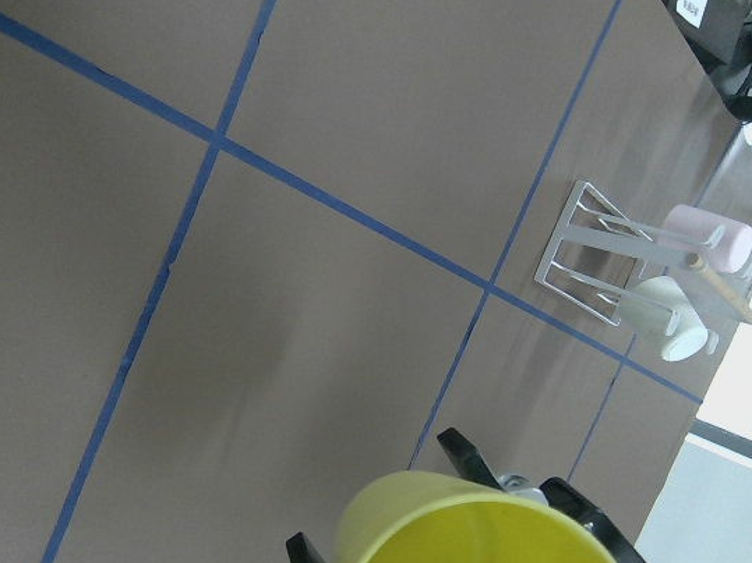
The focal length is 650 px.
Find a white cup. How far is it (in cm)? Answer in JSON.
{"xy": [648, 317], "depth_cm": 76.8}
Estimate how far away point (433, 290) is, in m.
0.70
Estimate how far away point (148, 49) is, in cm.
44.3
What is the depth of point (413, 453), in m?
0.77
